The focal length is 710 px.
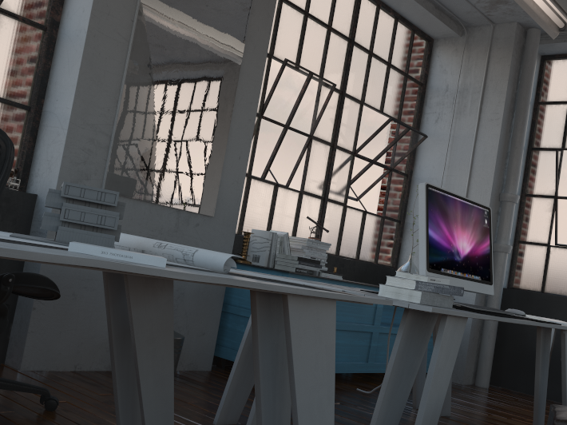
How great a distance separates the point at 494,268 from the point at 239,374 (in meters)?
3.72

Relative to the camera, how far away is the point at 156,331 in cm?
263

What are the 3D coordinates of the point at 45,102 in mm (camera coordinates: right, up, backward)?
(-1301, 599, -3847)

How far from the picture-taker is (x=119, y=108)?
12.7ft

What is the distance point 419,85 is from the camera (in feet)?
22.5

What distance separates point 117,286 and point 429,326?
4.15 feet

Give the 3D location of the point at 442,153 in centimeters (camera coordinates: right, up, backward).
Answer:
(149, 55, -665)

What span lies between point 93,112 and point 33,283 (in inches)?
51.8

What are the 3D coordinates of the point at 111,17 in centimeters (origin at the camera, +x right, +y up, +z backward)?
(-93, 105, -380)

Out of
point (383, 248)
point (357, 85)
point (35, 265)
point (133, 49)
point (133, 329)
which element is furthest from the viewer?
point (383, 248)

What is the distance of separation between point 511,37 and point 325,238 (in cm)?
252

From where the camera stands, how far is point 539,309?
6347 millimetres

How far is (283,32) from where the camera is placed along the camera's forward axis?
5314mm

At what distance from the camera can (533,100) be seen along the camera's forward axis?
6811 millimetres

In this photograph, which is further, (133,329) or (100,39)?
(100,39)

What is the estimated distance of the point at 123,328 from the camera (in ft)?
8.88

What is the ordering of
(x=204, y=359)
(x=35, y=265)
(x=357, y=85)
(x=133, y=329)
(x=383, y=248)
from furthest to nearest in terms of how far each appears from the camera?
(x=383, y=248) → (x=357, y=85) → (x=204, y=359) → (x=35, y=265) → (x=133, y=329)

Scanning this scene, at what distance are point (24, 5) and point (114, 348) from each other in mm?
2083

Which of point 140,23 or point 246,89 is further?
point 246,89

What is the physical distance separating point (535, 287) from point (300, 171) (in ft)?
101

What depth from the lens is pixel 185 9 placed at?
4.16 metres

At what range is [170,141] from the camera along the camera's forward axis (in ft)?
13.6

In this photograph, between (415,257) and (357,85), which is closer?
(357,85)
